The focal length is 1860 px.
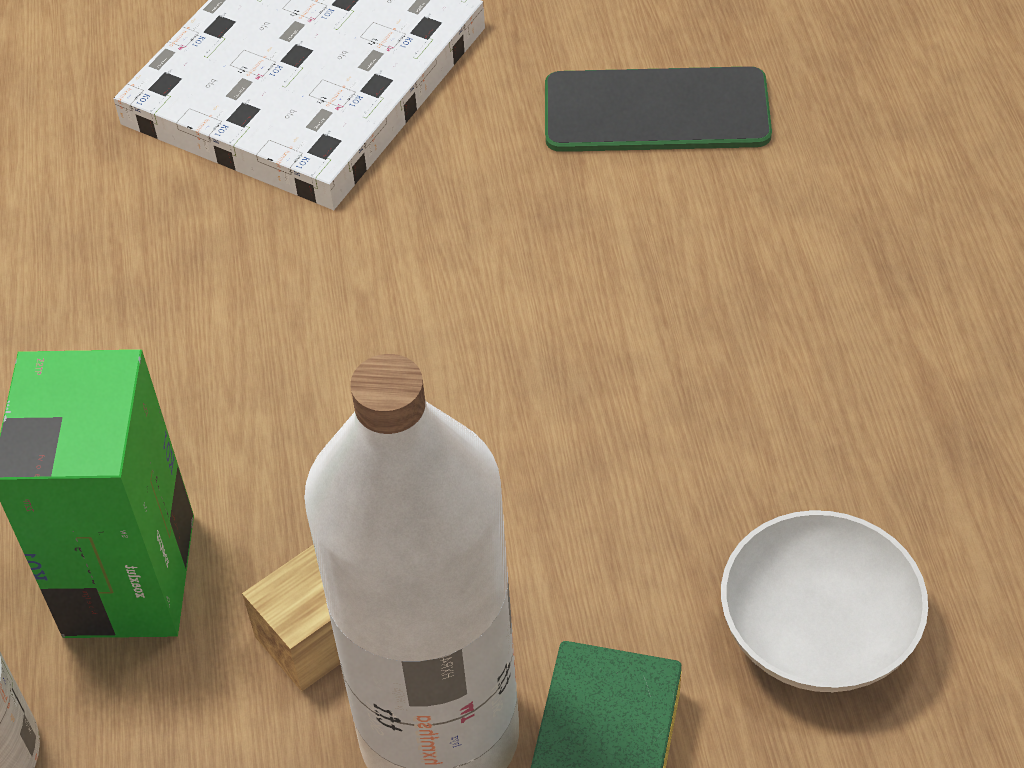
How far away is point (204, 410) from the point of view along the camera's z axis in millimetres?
1156

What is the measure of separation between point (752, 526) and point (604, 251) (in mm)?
232

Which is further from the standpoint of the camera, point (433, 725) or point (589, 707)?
point (589, 707)

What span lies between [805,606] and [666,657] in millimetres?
85

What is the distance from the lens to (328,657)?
1030 mm

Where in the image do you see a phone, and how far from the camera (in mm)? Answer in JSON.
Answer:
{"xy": [657, 109], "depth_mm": 1291}

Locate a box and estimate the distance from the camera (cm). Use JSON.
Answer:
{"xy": [298, 84], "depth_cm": 129.4}

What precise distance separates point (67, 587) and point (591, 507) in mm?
305

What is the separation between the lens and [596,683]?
0.993 metres

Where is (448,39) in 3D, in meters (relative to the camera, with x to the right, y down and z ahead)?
(-0.045, -0.244, 1.316)

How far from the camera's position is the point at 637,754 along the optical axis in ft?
3.171

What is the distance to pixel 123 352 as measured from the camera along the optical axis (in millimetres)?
980

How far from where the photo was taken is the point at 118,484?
0.937 meters

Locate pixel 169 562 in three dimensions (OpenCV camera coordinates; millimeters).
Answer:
(-191, 100, 1039)

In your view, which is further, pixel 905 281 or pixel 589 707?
pixel 905 281

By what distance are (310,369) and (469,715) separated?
32.3 centimetres

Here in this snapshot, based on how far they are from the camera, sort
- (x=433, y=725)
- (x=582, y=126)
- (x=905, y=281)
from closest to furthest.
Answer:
1. (x=433, y=725)
2. (x=905, y=281)
3. (x=582, y=126)

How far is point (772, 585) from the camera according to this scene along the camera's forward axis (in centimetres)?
105.6

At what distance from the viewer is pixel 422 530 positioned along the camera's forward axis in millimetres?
798
